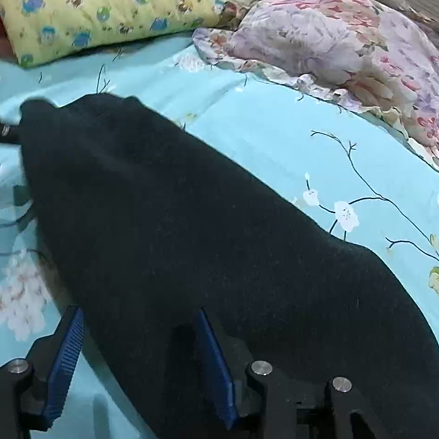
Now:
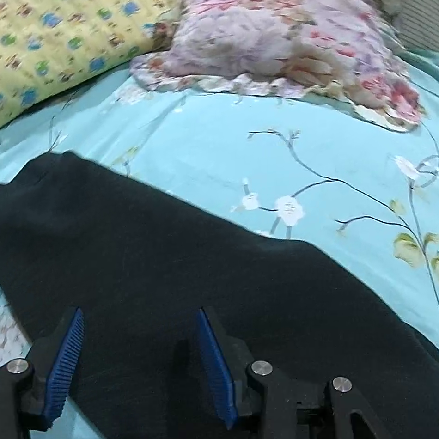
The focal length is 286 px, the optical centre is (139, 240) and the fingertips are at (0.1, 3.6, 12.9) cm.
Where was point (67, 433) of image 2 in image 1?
[82, 407]
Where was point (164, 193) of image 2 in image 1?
[236, 164]
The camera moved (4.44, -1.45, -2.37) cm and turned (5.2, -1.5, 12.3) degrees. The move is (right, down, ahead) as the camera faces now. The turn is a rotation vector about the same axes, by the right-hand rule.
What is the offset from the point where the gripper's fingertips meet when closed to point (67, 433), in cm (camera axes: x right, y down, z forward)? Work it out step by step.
Same point in image 1: (82, 407)
Lens distortion: too large to triangulate
Depth by eye: about 14.6 cm
Right of the camera: about -4.5 cm
Down from the camera: about 12.2 cm
Offset = (right, down, depth) - fingertips = (-4.5, 12.2, 14.6) - (0.1, 3.6, 12.9) = (-4.6, 8.6, 1.7) cm
Between the fingers? no
